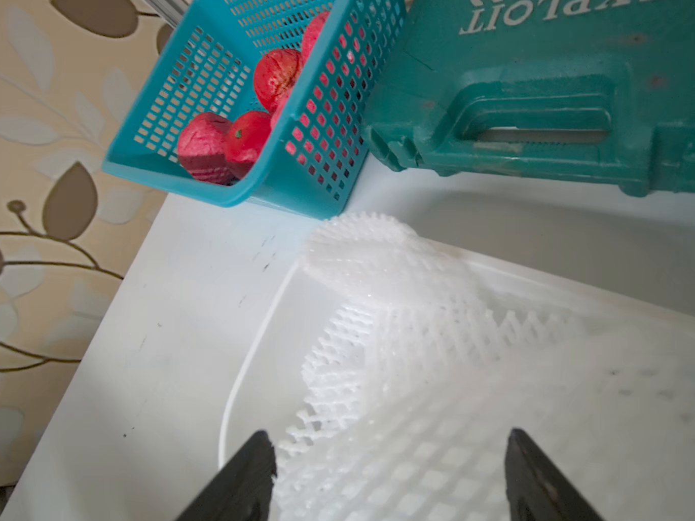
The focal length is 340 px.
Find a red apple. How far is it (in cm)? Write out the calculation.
Location: (278, 68)
Edges: (257, 97), (294, 49)
Apparent size = √((294 - 257)² + (97 - 49)²) = 61 px
Actual size ≈ 6.0 cm
Depth = focal length · actual size / apparent size = 340 · 6.0 / 61 = 33.4 cm
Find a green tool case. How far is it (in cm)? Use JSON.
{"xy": [639, 74], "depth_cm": 15.6}
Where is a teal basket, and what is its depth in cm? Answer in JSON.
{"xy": [251, 13], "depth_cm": 43.3}
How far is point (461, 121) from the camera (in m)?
0.23
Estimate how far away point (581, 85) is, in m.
0.17
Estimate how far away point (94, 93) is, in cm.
51.2
